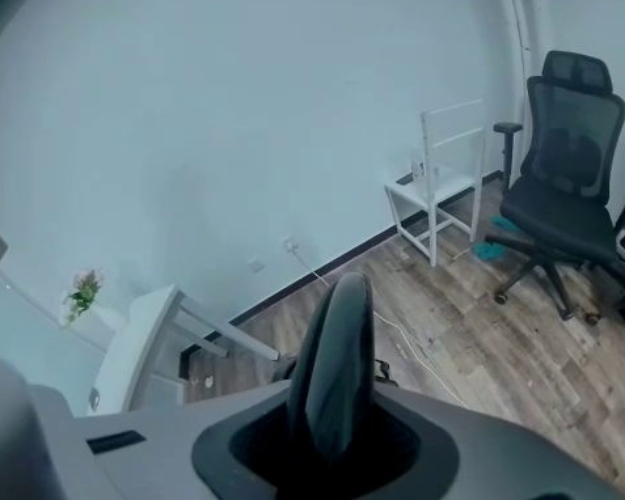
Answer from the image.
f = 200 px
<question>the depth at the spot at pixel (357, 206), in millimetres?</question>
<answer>1240 mm.</answer>
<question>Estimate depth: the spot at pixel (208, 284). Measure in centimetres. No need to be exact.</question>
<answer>125 cm.</answer>
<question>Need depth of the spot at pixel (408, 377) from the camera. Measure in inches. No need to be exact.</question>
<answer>29 in.</answer>
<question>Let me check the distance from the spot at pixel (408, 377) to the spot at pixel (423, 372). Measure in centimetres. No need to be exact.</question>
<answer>8 cm.</answer>
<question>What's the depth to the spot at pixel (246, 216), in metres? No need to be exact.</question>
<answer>1.09 m.</answer>
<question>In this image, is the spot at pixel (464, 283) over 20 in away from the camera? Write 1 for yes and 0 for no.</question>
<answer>1</answer>
